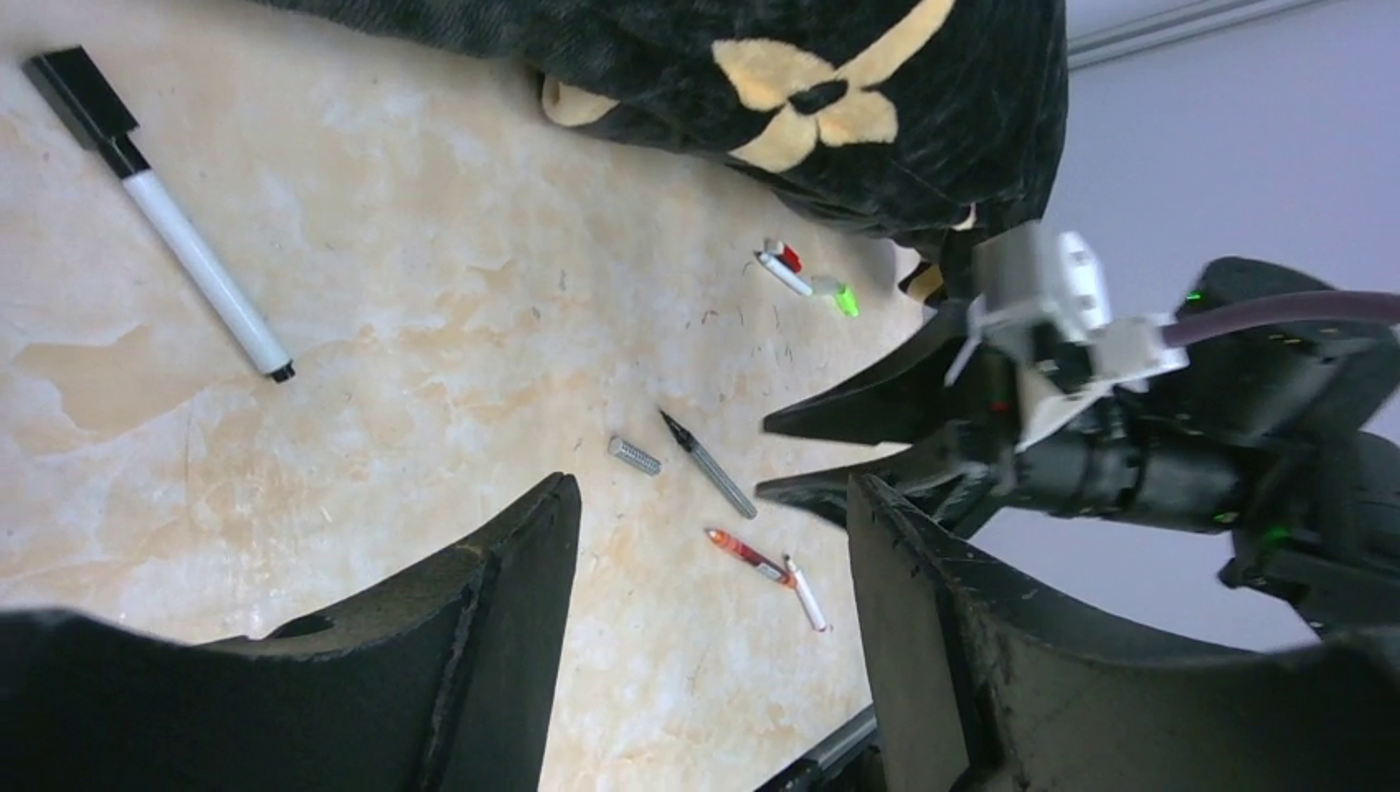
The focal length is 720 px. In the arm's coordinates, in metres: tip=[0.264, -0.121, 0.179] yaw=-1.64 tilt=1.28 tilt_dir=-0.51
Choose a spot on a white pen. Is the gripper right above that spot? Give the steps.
White pen: at (65, 75)
Going straight down, the gripper lands at: (303, 500)
Error right in the picture ≈ -0.081 m
Error up in the picture ≈ 0.110 m
Picture right, in the arm's axes = (cos(yaw), sin(yaw)) = (cos(-1.64), sin(-1.64)) = (-0.069, -0.998)
Picture up, in the arm's axes = (-sin(yaw), cos(yaw)) = (0.998, -0.069)
Move = error right · picture right + error up · picture up = -0.081 · (-0.069, -0.998) + 0.110 · (0.998, -0.069) = (0.115, 0.073) m
Goal = tip + move = (0.264, -0.121) + (0.115, 0.073) = (0.379, -0.048) m
Length of the move = √(0.115² + 0.073²) = 0.136 m
Lined up (within 0.02 m)? 0.136 ≥ 0.02, so no
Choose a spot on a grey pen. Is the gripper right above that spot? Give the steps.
Grey pen: at (682, 436)
Going straight down, the gripper lands at: (303, 500)
Error right in the picture ≈ 0.214 m
Error up in the picture ≈ 0.044 m
Picture right, in the arm's axes = (cos(yaw), sin(yaw)) = (cos(-1.64), sin(-1.64)) = (-0.069, -0.998)
Picture up, in the arm's axes = (-sin(yaw), cos(yaw)) = (0.998, -0.069)
Move = error right · picture right + error up · picture up = 0.214 · (-0.069, -0.998) + 0.044 · (0.998, -0.069) = (0.029, -0.217) m
Goal = tip + move = (0.264, -0.121) + (0.029, -0.217) = (0.293, -0.338) m
Length of the move = √(0.029² + (-0.217)²) = 0.219 m
Lined up (within 0.02 m)? 0.219 ≥ 0.02, so no
